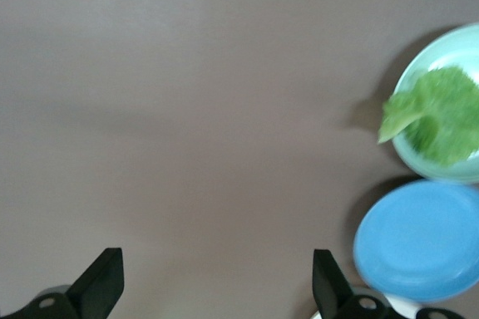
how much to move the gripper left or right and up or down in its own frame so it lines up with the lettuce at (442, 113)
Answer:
Move 10.5 in to the right and 3.2 in up.
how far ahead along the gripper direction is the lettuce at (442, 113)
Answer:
Looks like 9.6 in.
